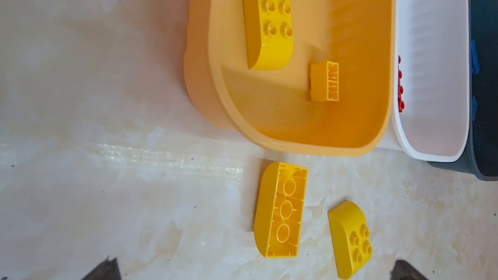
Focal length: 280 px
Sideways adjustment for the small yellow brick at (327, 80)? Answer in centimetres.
Roughly 6.6 centimetres right for the small yellow brick at (327, 80).
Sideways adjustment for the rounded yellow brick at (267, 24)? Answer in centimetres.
Roughly 1.2 centimetres right for the rounded yellow brick at (267, 24).
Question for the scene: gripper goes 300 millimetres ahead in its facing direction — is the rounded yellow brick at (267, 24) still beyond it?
No
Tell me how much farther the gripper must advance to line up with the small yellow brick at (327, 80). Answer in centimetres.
Close to 16.6 centimetres.
